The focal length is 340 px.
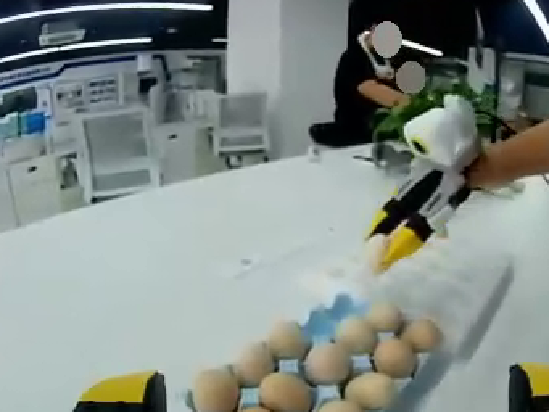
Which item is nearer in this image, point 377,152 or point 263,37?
point 377,152

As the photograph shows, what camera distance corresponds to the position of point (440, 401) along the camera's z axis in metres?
0.260

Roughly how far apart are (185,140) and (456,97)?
2492 millimetres

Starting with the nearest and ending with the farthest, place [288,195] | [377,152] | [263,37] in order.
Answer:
[288,195]
[377,152]
[263,37]

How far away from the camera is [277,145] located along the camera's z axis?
3.415m

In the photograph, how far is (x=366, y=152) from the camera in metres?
1.378

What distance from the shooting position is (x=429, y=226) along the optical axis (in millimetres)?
348

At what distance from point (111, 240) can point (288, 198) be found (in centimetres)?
43.8

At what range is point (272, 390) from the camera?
0.248 metres

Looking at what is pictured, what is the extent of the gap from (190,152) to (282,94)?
119.6cm

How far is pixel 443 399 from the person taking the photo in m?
0.261

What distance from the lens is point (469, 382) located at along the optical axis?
0.273m

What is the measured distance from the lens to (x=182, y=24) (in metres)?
5.385

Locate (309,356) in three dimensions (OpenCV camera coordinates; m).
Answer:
(0.028, 0.134, 0.283)

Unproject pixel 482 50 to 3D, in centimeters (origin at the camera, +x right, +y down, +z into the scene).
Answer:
(146.2, -116.5, 197.1)

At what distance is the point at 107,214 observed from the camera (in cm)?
81.0

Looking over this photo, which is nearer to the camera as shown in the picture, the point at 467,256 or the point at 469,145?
the point at 469,145

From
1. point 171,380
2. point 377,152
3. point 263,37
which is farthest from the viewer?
point 263,37

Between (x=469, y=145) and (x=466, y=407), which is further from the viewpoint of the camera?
(x=469, y=145)

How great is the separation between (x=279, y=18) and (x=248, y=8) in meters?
0.622

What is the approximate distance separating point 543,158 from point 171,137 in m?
2.574

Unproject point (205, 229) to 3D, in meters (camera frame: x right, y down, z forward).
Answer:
(-0.144, 0.047, 0.697)

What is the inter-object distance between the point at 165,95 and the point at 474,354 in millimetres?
3463
